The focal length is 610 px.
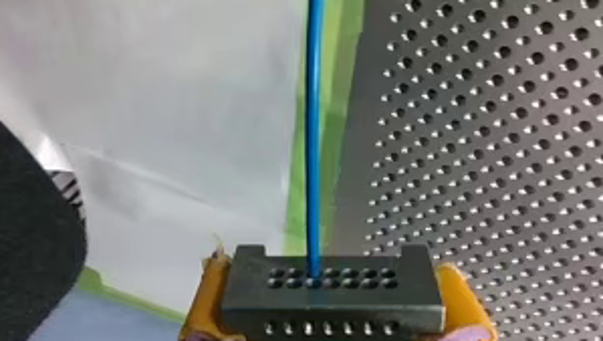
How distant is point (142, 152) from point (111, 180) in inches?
3.07

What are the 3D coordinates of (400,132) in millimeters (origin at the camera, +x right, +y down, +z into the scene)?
(73, -28, 448)

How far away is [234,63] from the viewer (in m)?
0.472

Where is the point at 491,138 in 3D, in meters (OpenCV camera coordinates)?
(0.131, -0.022, 0.418)

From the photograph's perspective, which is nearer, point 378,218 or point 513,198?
point 513,198

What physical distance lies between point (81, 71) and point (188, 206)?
6.23 inches

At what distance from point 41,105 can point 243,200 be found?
23.1 centimetres

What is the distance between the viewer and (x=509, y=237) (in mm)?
461

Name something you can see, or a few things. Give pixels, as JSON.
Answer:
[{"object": "thin blue cable", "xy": [313, 87]}, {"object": "dark grey rectangular connector", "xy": [333, 291]}]

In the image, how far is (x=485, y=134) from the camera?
1.378ft

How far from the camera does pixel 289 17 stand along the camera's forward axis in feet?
1.397

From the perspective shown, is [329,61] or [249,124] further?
[249,124]

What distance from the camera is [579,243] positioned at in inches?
17.30

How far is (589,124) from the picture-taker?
0.388 meters

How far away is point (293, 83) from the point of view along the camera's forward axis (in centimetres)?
45.8

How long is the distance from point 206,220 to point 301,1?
0.270 m

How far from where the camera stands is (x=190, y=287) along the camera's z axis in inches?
27.02
